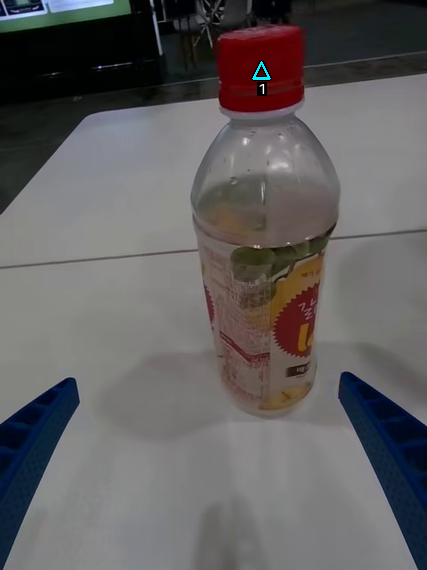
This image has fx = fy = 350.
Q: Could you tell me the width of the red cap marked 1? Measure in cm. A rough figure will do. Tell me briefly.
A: My estimate is 3cm.
